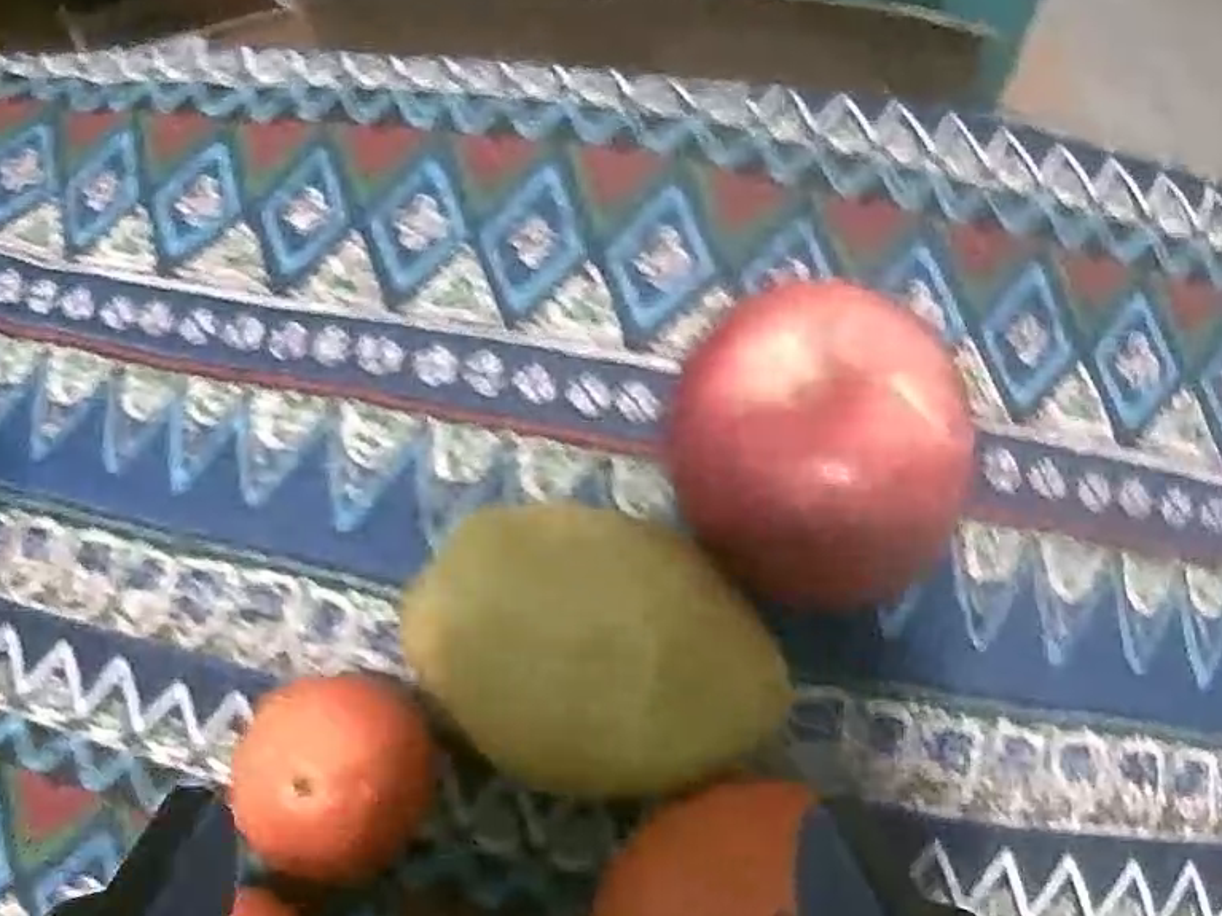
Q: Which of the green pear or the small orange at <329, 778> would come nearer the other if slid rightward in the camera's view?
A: the small orange
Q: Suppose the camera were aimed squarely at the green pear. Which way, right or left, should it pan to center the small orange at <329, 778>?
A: left
